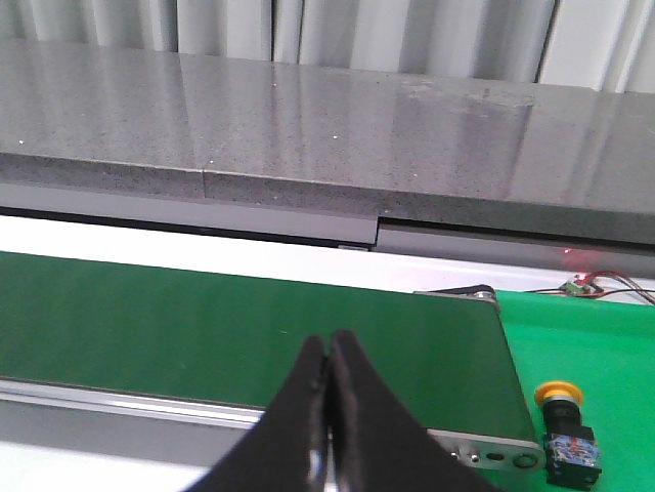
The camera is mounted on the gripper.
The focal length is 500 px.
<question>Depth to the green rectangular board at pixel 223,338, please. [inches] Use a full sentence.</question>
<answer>Relative to the camera, the green rectangular board at pixel 223,338 sits at a depth of 15.9 inches.</answer>
